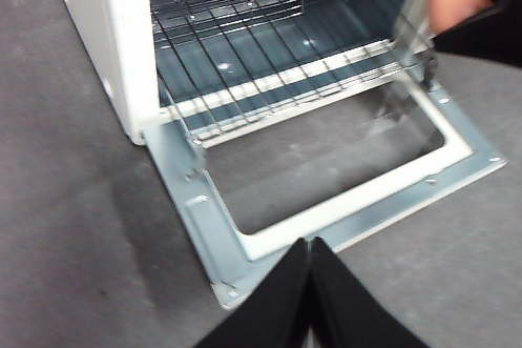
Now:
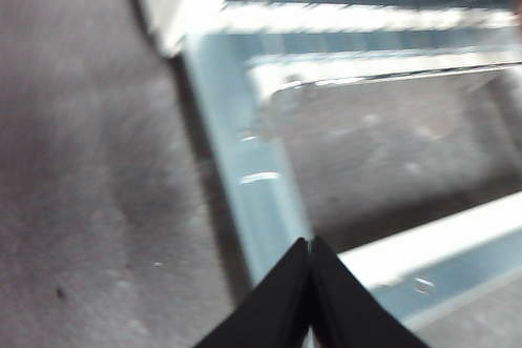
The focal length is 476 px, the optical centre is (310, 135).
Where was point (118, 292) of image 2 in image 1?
[134, 287]
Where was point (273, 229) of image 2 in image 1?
[210, 228]
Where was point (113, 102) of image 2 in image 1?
[116, 182]
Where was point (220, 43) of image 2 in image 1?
[165, 130]
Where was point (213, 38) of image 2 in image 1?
[161, 128]
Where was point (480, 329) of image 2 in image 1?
[402, 269]
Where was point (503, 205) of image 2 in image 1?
[390, 177]
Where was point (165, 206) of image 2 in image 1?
[156, 234]
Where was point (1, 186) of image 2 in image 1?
[62, 243]
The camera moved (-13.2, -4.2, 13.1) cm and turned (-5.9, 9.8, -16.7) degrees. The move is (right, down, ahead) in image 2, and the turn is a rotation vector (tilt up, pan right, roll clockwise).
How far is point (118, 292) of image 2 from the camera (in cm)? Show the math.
Same point in image 1: (134, 287)
Lens distortion: small
With the camera's turn undone = (134, 287) rotated by (5.9, -9.8, 16.7) degrees = (8, 174)
Disparity in y = 174 - 292 = -118 px
Pixels from centre = 174 - 135 = 39 px
Depth = (focal length · move down - pixels from centre · move ahead) / disparity = (476 · (-4.2) - 39 · 13.1) / (-118) = (-1999.2 - 510.9) / (-118) = -2510.1 / (-118) = 21.3 cm
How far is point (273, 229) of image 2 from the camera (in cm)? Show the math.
Same point in image 1: (210, 228)
Lens distortion: small
With the camera's turn undone = (210, 228) rotated by (5.9, -9.8, 16.7) degrees = (107, 136)
Disparity in x = 107 - 273 = -166 px
Pixels from centre = 107 - 310 = -203 px
Depth = (focal length · move right - pixels from centre · move ahead) / disparity = (476 · (-13.2) - (-203) · 13.1) / (-166) = (-6283.2 - (-2659.3)) / (-166) = -3623.9 / (-166) = 21.8 cm
